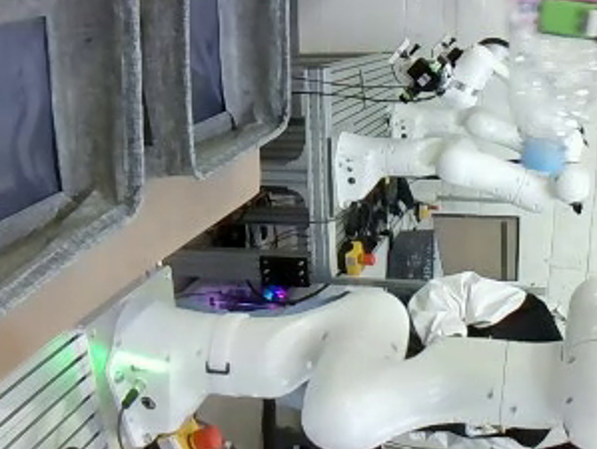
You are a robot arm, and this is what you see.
> What is the distance between the surface at (278, 260) and the surface at (164, 202), measured point to point?
Options: 262 centimetres | 137 centimetres | 960 centimetres | 501 centimetres
137 centimetres
> Would the surface at (278, 260) be farther from the viewpoint than the surface at (152, 232)?
Options: No | Yes
Yes
> depth of the surface at (360, 252)
Options: 440 centimetres | 883 centimetres | 109 centimetres | 219 centimetres
219 centimetres
> Depth estimate for the surface at (164, 202), please.
Options: 40 centimetres | 84 centimetres
84 centimetres
> The surface at (332, 214) vs the surface at (404, 12): is the first one nearer the camera?
Options: No | Yes
Yes
> How far is the surface at (406, 32) from where the picture was taken?
Options: 54 centimetres | 181 centimetres | 99 centimetres | 333 centimetres
333 centimetres
